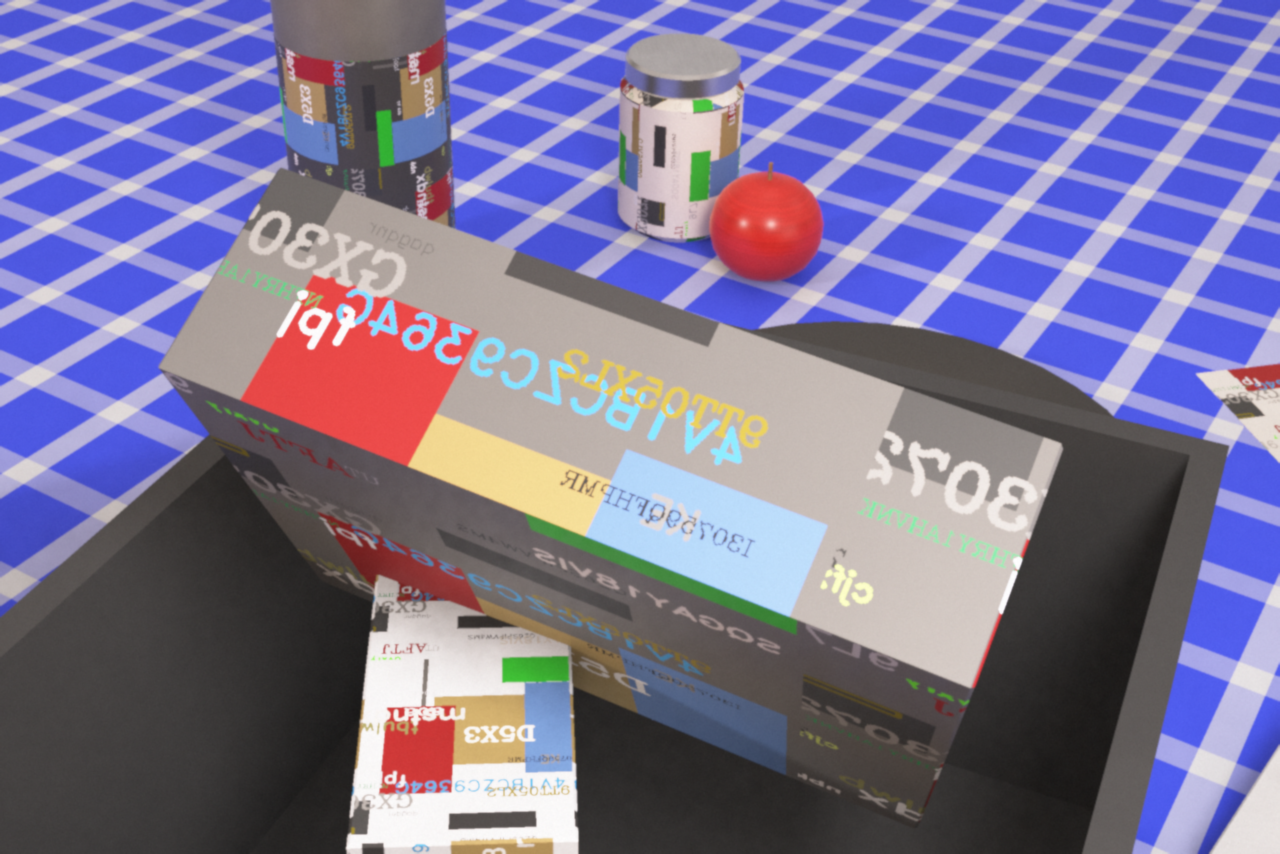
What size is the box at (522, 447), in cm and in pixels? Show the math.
Actual span ≈ 20.4 cm
Edge pixels: (191, 313), (992, 638)
Span in the image = √((992 − 191)² + (638 − 313)²) = 864 px
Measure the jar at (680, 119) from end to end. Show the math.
Actual span ≈ 12.2 cm
Edge pixels: (676, 241), (683, 33)
Span in the image = √((683 − 676)² + (241 − 33)²) = 208 px
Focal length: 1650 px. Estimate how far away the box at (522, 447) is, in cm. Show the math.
Distance = focal length × actual span / span in the image = 1650 × 20.4 / 864 = 39.0 cm
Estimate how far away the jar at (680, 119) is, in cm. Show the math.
Distance = focal length × actual span / span in the image = 1650 × 12.2 / 208 = 96.8 cm
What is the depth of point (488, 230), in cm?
99.7
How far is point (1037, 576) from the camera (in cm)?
57.9
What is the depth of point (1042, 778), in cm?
62.7
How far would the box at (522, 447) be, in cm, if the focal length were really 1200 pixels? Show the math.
Distance = focal length × actual span / span in the image = 1200 × 20.4 / 864 = 28.3 cm
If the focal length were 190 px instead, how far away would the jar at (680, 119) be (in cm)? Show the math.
Distance = focal length × actual span / span in the image = 190 × 12.2 / 208 = 11.1 cm
